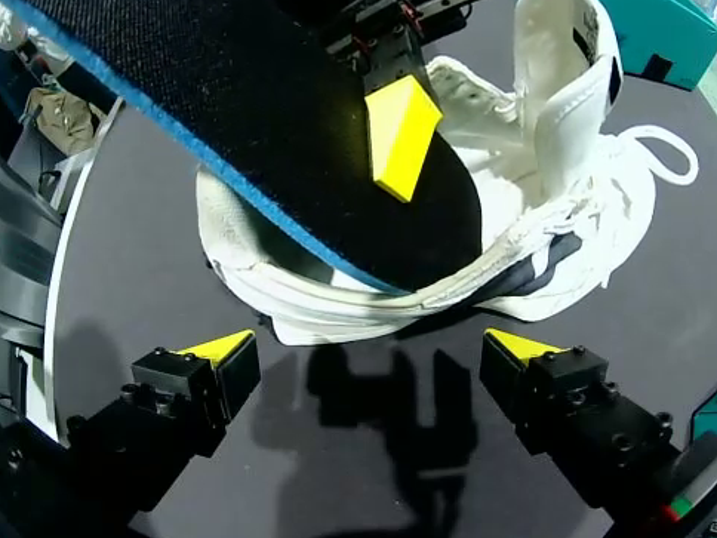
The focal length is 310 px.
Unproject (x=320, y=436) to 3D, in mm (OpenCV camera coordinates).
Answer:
(-24, 104, 174)

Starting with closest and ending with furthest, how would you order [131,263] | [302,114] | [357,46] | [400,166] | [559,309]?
[302,114], [400,166], [357,46], [559,309], [131,263]

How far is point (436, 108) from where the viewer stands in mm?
101

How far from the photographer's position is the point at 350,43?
0.395 feet

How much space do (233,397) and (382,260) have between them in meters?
0.07

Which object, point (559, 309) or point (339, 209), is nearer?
point (339, 209)

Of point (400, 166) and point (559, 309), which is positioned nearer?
point (400, 166)

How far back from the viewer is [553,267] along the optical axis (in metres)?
0.14

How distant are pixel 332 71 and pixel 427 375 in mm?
164

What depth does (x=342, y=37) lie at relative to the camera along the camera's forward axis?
0.12m

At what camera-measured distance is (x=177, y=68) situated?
47 mm

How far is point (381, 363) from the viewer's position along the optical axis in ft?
0.60

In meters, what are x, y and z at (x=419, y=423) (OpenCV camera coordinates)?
(0.035, 0.093, 0.170)

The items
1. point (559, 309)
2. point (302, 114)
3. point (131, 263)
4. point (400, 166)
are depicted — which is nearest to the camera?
point (302, 114)

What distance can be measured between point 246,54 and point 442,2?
0.356 feet

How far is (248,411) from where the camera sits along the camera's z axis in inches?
7.17

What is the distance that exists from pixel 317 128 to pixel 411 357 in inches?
5.68

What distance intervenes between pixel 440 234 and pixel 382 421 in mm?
119

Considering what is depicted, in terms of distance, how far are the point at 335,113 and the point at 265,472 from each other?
0.21 meters

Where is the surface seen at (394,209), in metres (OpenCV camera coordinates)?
(0.012, -0.019, 0.101)

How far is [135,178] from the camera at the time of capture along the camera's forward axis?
257 millimetres

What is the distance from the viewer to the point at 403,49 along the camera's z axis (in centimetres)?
10.0
